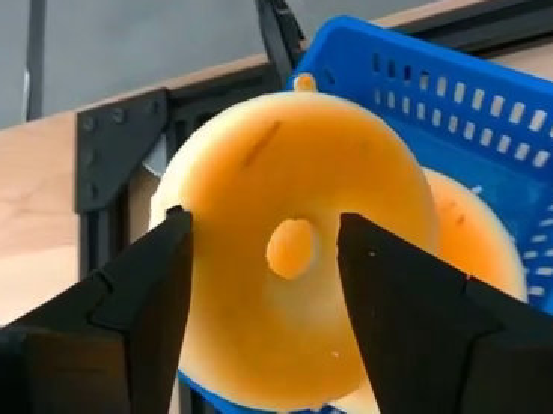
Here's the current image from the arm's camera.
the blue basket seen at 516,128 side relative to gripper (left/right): right
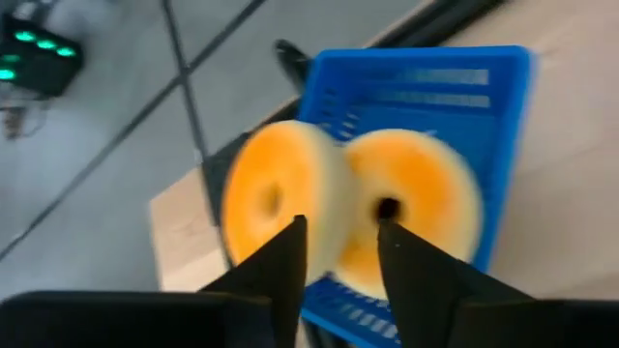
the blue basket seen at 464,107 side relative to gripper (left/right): right
